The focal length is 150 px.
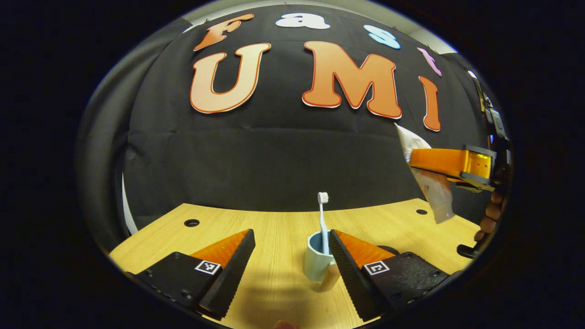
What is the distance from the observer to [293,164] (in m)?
0.474

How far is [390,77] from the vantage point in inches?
14.66

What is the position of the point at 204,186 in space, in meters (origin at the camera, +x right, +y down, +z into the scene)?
(-0.347, 0.083, 0.498)

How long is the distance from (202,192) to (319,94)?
1.949 ft

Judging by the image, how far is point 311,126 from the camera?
1.443 feet

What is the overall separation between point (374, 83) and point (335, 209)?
0.564 meters

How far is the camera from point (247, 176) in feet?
1.595

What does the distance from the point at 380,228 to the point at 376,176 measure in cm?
22.2

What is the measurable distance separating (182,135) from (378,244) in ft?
2.565

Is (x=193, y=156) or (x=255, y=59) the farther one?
(x=193, y=156)

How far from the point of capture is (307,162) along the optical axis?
0.473m

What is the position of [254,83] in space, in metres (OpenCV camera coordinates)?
(-0.121, -0.311, 0.391)

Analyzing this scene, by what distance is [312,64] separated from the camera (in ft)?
1.222

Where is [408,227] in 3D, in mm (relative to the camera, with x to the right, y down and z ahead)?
(390, 229, 332)

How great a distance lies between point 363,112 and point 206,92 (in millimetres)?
562

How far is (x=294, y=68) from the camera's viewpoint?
37.8 cm

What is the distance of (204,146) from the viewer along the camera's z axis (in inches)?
17.97

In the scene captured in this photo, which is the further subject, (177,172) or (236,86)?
(177,172)

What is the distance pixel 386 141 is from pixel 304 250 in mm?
492

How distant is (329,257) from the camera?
0.180m
